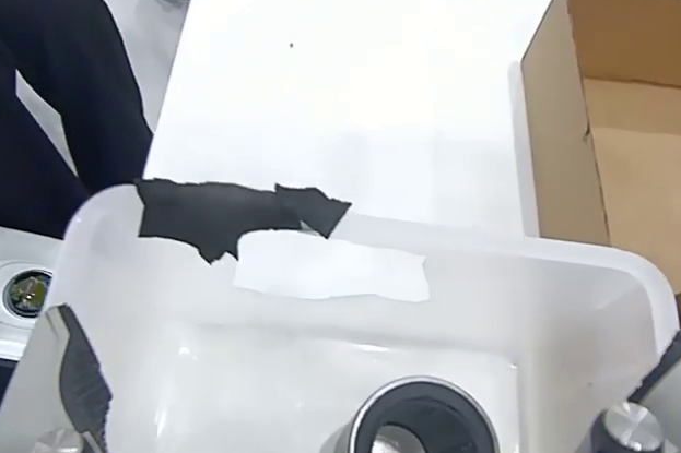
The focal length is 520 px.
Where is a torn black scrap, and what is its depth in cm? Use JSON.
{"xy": [207, 215], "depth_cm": 17.0}
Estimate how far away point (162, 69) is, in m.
1.028
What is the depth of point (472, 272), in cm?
18.8
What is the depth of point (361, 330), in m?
0.253
